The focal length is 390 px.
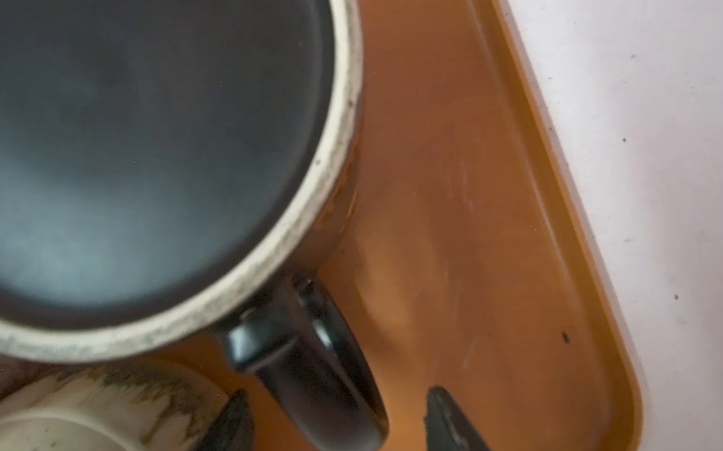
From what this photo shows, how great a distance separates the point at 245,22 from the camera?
7.1 cm

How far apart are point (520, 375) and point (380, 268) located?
73 millimetres

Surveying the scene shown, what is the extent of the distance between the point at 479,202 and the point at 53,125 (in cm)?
15.9

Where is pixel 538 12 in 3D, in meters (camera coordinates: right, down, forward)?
(0.087, -0.100, 0.191)

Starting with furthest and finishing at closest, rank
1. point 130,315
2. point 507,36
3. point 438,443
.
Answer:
1. point 507,36
2. point 438,443
3. point 130,315

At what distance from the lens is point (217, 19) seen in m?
0.07

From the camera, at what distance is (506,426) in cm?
17.6

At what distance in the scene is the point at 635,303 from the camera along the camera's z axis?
18.4 centimetres

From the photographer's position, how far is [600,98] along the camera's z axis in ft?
0.62

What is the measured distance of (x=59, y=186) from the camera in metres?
0.07

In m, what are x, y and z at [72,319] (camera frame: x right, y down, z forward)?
(-0.050, 0.015, 0.065)

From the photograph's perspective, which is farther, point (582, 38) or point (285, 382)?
point (582, 38)

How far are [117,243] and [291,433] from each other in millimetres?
132

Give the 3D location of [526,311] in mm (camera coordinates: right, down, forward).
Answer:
(71, 35, 179)

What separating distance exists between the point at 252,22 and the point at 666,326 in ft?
0.68

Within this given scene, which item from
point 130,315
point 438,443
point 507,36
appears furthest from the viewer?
point 507,36

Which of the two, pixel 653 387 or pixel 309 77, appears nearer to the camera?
pixel 309 77

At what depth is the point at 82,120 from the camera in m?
0.07

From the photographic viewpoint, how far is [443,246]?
179mm

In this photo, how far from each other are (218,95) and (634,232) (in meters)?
0.19

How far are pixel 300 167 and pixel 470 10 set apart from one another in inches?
6.35

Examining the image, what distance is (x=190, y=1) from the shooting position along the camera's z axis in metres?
0.07

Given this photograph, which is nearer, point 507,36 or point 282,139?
point 282,139
